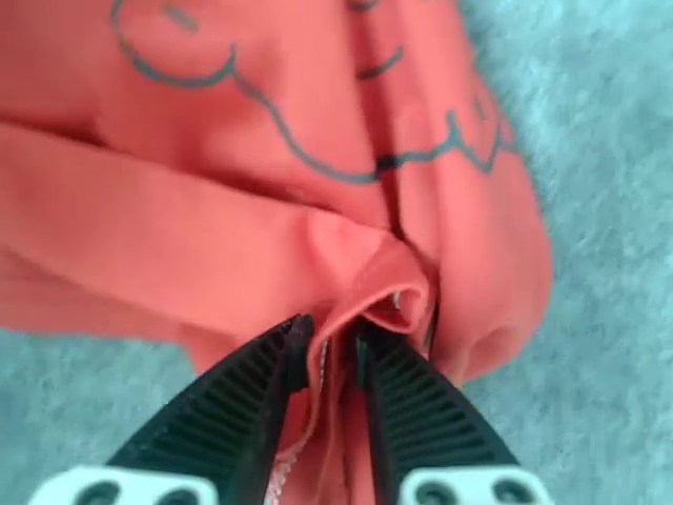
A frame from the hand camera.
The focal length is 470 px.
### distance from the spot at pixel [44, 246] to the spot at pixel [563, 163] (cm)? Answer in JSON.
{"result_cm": 15.4}

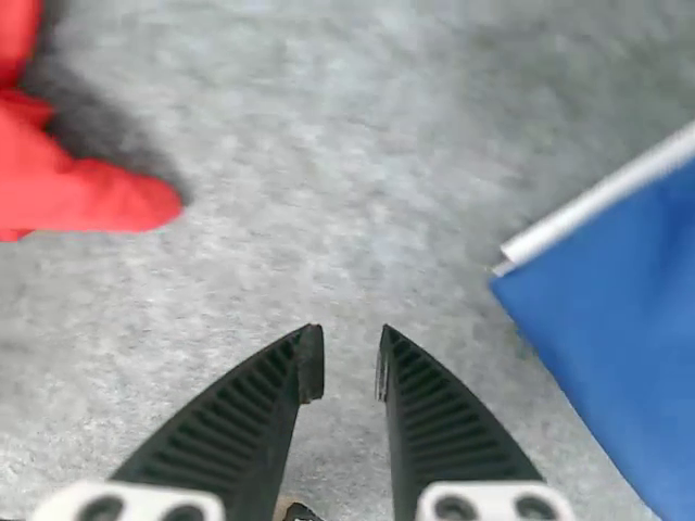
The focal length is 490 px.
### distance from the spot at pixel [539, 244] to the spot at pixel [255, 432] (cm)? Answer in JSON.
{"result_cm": 13.5}

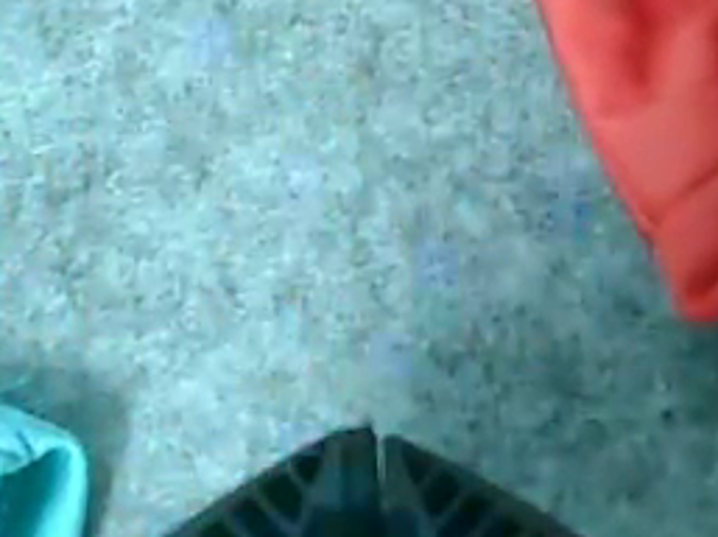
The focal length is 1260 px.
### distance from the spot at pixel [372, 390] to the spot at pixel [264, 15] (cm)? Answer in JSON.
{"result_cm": 4.9}

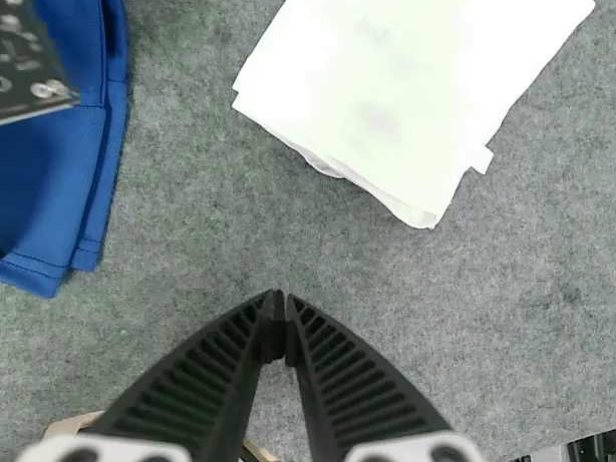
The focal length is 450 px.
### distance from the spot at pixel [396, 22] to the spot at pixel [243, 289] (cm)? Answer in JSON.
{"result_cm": 17.2}

